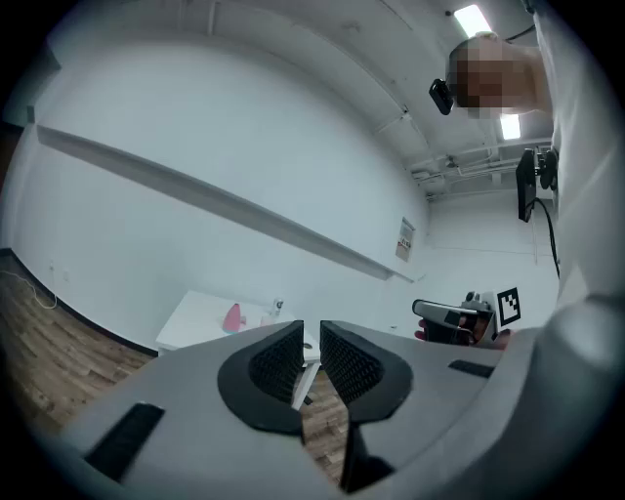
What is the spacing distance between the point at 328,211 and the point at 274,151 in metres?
0.671

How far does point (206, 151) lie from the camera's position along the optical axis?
0.776 metres

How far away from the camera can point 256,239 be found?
3.800 ft

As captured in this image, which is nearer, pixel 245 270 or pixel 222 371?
pixel 222 371

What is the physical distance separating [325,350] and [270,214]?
1.154 m

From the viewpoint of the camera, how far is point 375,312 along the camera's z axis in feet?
6.487

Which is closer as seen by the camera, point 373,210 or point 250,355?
point 250,355

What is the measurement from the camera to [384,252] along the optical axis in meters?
1.740

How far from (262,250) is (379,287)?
166.0cm

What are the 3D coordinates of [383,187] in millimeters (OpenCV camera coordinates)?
(877, -809, 1684)

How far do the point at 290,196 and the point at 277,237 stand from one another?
0.362 m

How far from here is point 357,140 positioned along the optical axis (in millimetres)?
1441

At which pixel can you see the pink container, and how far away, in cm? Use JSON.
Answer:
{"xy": [232, 317], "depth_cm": 64.9}

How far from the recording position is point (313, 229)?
123.0 centimetres

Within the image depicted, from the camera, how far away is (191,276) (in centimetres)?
92.3

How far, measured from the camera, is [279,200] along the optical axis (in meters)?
1.070

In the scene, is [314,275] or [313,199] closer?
[313,199]

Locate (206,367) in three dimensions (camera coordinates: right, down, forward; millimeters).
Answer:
(-48, 53, 47)
